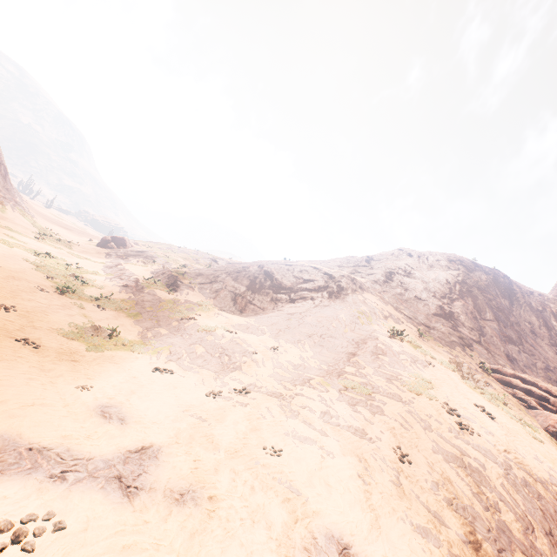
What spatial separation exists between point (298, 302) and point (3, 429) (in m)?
18.3

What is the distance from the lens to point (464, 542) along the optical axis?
18.6 ft

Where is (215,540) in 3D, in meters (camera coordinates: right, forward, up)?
(-0.98, 4.31, -4.05)

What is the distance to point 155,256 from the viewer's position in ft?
118

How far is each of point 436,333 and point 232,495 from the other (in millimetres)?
23063

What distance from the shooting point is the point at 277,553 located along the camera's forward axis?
4.38 metres

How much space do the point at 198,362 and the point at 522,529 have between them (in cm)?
1104

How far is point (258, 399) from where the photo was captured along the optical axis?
30.7 ft

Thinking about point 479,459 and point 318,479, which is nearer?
point 318,479

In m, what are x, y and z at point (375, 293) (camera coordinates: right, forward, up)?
(9.69, 27.81, -1.52)

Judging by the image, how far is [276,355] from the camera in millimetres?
13719

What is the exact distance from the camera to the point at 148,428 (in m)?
6.57

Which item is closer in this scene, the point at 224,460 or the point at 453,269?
the point at 224,460

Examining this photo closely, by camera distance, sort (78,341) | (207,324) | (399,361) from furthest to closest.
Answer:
(207,324) → (399,361) → (78,341)

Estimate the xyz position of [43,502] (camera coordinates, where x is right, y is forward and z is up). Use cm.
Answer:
(-350, 414, -334)

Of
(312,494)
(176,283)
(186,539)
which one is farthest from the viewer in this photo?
(176,283)

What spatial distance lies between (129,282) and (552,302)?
58.3 metres

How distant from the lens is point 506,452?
9.18 m

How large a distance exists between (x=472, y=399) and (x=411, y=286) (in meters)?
19.9

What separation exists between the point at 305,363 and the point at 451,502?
7.52 meters

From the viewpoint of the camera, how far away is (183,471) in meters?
5.48

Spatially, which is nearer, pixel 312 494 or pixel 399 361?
pixel 312 494

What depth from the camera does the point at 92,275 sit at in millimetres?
22016
